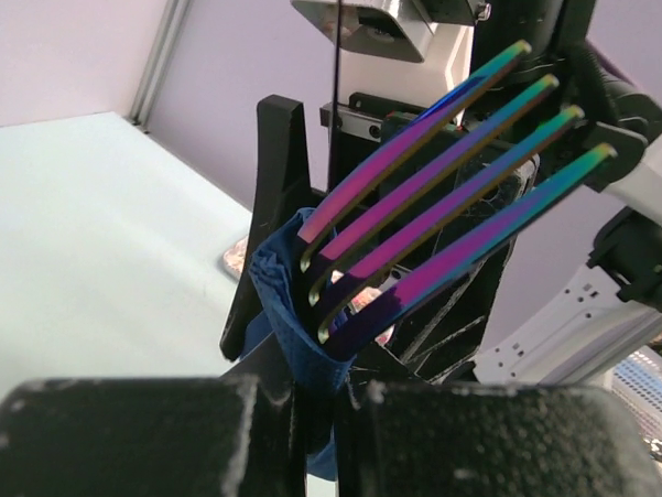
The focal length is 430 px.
Operator: Tell me how far into the scene the spot at (478, 335) sits, measured from the camera. (in metres) A rough figure will do. Leave out the unit.
Robot: 0.20
Operator: How far from the camera would you say the spot at (264, 131) is? (in metres) A rough figure will do. Leave out the unit.
Robot: 0.20
Operator: camera to the spot at (9, 333) distance pls
(in metres) A rough figure will do. Leave out the unit.
Robot: 0.42
Operator: Could you work out the distance between the spot at (9, 333) and the spot at (514, 219)? (in metres) A rough figure will do. Leave out the unit.
Robot: 0.50
Operator: Find the real distance, not the image one, between the spot at (28, 41) and the spot at (137, 256). (in metres) A rough figure will do. Leave out the unit.
Robot: 0.34
Operator: Which sits closer to the camera, the spot at (28, 41) or the spot at (514, 219), in this frame?
Robot: spot at (514, 219)
Operator: Estimate the distance from the camera to the spot at (137, 256). (in metres) A rough figure will do. Leave out the unit.
Robot: 0.59
